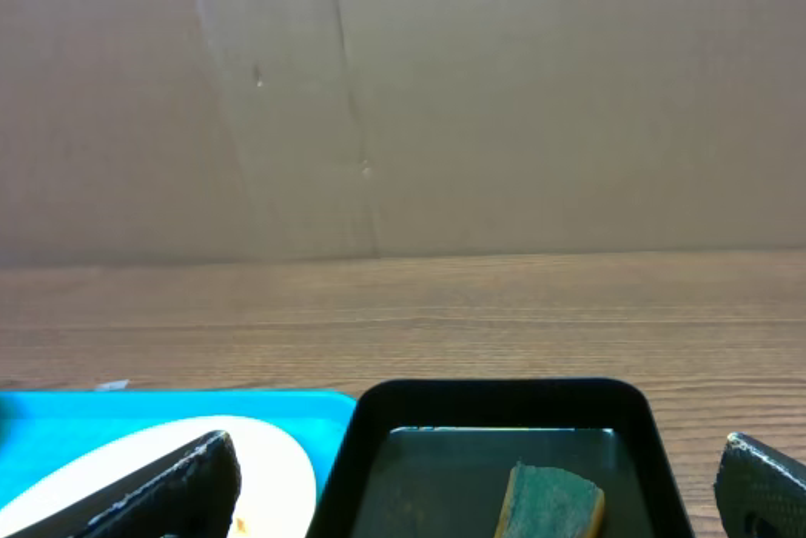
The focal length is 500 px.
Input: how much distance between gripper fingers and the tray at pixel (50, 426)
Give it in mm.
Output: 441 millimetres
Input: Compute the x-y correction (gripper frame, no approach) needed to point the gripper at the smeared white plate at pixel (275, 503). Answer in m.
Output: left: 0.120 metres; down: 0.176 metres
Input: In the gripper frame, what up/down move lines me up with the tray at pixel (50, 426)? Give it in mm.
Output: down: 192 millimetres
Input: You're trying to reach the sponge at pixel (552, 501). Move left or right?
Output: right
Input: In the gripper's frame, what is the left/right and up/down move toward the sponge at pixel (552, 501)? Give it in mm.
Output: right: 41 millimetres; down: 148 millimetres
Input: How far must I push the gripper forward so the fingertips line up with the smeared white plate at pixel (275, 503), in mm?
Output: 141 millimetres
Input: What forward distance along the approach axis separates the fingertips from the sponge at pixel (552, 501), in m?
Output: 0.120 metres
